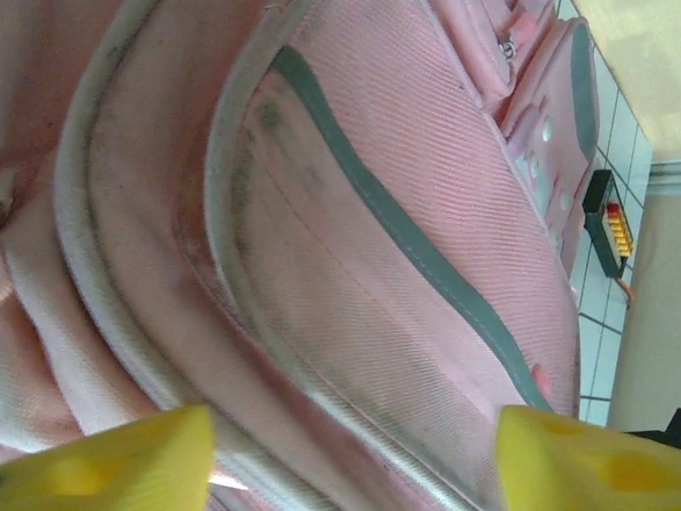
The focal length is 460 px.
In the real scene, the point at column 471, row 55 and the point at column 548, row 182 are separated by 0.125 meters, point to point.
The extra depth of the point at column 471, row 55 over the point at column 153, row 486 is 0.131 meters.
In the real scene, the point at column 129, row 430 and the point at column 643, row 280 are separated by 0.844 meters, point to point.
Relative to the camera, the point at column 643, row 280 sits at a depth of 0.737 meters.
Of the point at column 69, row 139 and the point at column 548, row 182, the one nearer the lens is the point at column 69, row 139.
